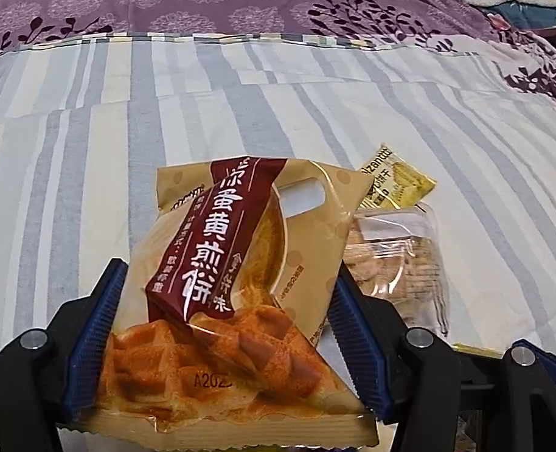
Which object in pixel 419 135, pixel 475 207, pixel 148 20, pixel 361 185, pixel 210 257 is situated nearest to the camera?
pixel 210 257

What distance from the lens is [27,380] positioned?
5.7 cm

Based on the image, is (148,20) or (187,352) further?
(148,20)

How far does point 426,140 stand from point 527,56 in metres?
0.66

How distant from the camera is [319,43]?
1.646ft

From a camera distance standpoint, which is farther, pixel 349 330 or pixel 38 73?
pixel 38 73

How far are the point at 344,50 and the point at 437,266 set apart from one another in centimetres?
42.1

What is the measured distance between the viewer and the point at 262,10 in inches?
21.15

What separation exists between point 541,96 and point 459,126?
1.071 ft

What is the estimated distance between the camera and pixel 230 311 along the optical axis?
0.288 ft

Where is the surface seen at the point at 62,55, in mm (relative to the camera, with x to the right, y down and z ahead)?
(-270, -211, 381)

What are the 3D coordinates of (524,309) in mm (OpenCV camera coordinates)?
(177, 65, 221)

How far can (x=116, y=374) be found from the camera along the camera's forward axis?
77mm

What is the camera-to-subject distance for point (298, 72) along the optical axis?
1.447 ft

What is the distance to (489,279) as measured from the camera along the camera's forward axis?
0.758 ft

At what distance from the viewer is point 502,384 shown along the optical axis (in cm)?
6.9

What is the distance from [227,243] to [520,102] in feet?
1.72

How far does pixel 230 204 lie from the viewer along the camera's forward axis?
4.02 inches

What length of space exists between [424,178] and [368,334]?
21.2 cm

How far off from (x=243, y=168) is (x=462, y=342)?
17.9 cm

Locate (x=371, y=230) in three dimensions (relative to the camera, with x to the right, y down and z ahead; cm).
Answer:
(4.8, 0.3, 19.0)

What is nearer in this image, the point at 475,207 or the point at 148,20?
the point at 475,207

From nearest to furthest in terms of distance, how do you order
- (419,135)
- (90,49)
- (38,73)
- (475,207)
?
(475,207), (419,135), (38,73), (90,49)
